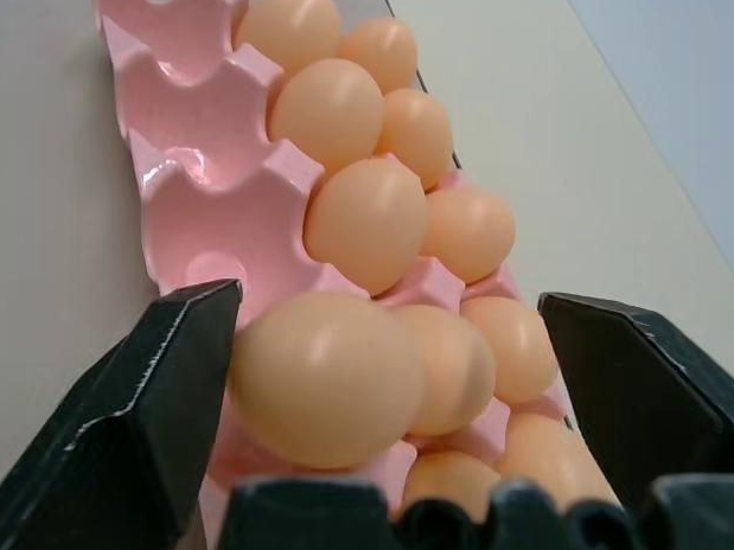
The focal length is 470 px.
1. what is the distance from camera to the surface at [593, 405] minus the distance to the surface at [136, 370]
2.1 centimeters
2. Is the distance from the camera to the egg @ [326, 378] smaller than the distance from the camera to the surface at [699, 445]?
no
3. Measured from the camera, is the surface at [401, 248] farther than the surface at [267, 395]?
yes
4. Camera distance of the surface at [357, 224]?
13.9 centimeters
